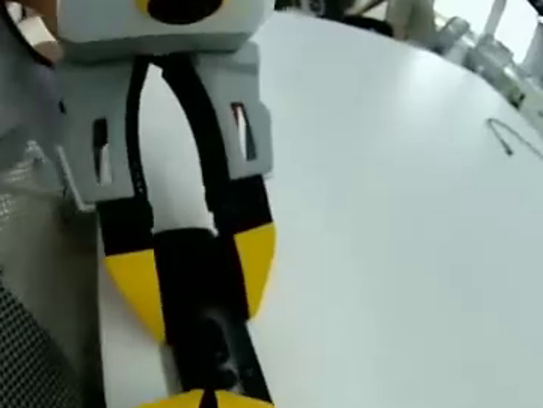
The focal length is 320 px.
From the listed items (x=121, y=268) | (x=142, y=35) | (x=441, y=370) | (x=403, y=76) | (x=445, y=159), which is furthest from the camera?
(x=403, y=76)

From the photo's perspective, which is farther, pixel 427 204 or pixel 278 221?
pixel 427 204

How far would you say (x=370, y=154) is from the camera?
0.298 metres

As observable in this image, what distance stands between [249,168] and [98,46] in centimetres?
7.8

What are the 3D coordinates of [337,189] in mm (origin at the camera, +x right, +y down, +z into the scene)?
(52, -12, 248)

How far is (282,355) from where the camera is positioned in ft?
0.496

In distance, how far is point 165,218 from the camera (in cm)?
18.9

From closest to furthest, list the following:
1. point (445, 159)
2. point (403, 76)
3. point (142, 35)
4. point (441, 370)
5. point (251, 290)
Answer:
point (142, 35)
point (251, 290)
point (441, 370)
point (445, 159)
point (403, 76)

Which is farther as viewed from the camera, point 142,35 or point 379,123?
point 379,123

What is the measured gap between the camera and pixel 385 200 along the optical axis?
257 millimetres

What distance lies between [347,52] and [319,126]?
313 mm

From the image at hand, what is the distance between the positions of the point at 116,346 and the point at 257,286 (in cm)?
7.6

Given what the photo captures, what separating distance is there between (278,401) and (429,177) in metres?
0.264

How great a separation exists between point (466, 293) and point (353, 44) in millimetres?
537

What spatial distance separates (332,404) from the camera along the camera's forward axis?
0.457 ft

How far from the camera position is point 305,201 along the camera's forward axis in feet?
0.755

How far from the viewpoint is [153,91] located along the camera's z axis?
0.937ft

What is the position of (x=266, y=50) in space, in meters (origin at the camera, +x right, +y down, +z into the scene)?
(0.002, -0.222, 0.427)

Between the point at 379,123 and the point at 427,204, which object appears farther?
the point at 379,123

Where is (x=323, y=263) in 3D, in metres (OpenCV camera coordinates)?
(0.033, 0.037, 0.197)

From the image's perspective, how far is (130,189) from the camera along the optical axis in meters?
0.113

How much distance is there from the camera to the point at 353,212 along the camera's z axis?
23.7cm

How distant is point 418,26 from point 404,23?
88mm
